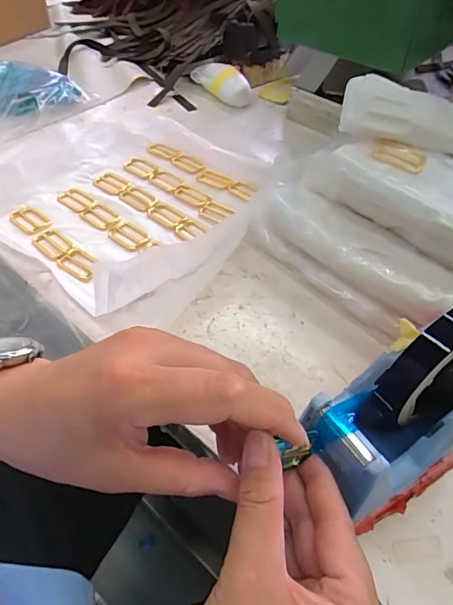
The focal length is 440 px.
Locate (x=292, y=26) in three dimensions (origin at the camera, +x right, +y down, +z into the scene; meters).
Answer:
(0.068, -0.286, 0.458)

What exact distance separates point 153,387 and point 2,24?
1174 millimetres

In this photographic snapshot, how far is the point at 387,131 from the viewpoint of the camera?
1.325 ft

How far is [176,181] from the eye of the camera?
1.847 feet

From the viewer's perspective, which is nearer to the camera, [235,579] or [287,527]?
[235,579]

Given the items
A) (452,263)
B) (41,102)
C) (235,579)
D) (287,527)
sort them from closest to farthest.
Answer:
(235,579) → (287,527) → (452,263) → (41,102)

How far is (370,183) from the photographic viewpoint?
395mm

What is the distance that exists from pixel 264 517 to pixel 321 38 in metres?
0.447

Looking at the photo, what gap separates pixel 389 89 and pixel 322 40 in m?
0.102

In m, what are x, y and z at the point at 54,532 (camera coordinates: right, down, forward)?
(-0.165, 0.220, 0.425)

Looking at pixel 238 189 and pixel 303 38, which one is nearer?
pixel 303 38

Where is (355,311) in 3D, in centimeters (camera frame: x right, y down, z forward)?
(12.4, 0.9, 42.4)

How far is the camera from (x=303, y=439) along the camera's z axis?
0.225 metres

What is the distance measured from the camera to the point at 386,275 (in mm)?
387

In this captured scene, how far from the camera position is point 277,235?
463 mm

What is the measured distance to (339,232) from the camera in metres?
0.415

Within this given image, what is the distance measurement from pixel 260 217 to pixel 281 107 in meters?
0.350

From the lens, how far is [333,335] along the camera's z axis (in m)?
0.416

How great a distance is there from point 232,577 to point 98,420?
0.297ft

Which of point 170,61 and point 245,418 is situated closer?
point 245,418

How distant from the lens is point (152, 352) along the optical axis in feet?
0.703

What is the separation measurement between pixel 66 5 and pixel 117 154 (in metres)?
0.692

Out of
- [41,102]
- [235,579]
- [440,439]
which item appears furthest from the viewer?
[41,102]
